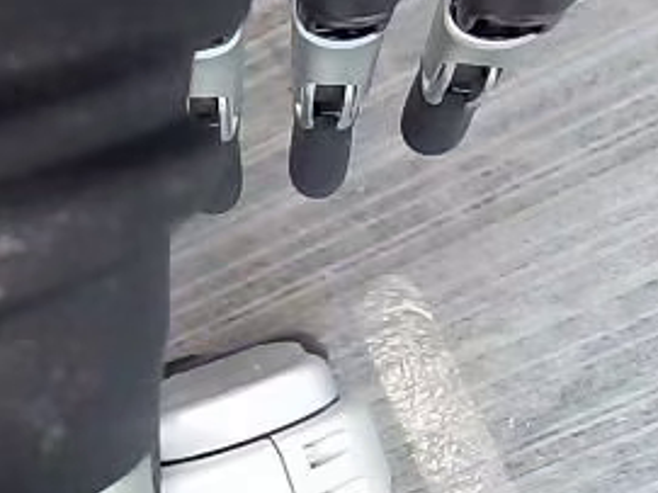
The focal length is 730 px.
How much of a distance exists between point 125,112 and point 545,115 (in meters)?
0.666

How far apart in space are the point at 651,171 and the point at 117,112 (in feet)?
2.277

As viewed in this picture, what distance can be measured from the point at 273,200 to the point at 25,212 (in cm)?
60.7

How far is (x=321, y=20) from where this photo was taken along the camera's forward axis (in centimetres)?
13.4

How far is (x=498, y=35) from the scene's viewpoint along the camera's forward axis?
0.452 ft

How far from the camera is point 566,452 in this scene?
658 millimetres

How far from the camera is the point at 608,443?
663 mm

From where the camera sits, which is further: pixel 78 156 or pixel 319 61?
pixel 319 61

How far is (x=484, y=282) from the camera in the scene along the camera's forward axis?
66.3 cm

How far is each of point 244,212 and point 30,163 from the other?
603 millimetres

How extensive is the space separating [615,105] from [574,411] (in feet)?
0.825

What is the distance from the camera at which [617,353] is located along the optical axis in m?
0.671

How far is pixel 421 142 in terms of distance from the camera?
0.206 meters

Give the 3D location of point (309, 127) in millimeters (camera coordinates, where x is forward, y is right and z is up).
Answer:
(187, -5, 28)

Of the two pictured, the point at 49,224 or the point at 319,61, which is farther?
the point at 319,61

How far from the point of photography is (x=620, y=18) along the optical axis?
0.700m

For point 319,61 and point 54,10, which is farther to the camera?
point 319,61

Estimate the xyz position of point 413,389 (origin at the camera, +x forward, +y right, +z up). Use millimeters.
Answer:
(647, 71, -122)

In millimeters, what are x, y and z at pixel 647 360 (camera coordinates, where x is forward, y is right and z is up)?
(673, 251, -97)

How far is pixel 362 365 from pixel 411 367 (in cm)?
4.0

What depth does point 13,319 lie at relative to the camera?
4.5 cm
